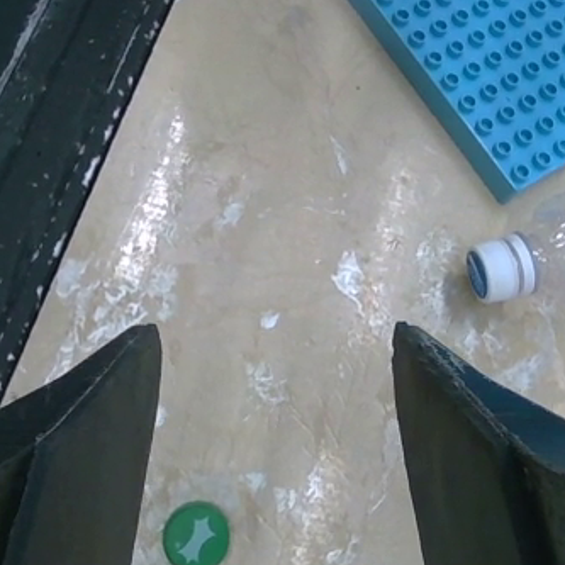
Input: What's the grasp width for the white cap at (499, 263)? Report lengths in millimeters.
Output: 31
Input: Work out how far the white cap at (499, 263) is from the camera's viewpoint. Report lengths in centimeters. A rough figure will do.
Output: 32
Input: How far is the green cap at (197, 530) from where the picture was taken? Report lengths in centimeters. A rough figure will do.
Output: 29
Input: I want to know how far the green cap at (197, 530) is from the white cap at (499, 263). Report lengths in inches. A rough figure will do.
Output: 7
